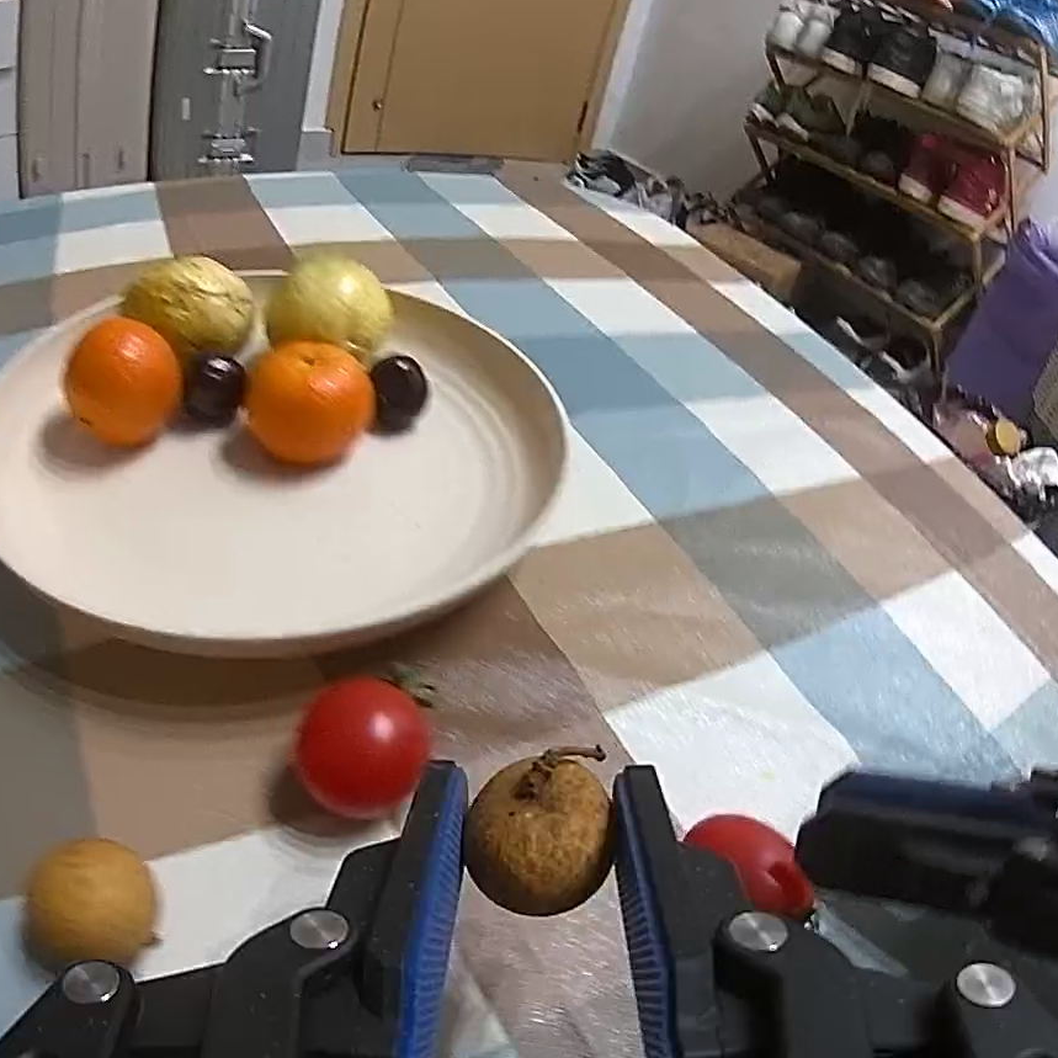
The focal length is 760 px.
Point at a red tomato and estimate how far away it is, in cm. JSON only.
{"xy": [362, 744], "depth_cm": 15.2}
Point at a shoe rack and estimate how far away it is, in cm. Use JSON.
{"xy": [904, 126], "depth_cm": 129.7}
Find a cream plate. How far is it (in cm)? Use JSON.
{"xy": [214, 569], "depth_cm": 20.2}
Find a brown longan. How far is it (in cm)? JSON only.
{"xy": [537, 834], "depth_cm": 11.1}
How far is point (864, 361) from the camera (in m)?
1.511
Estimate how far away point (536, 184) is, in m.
0.552
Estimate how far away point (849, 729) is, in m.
0.221
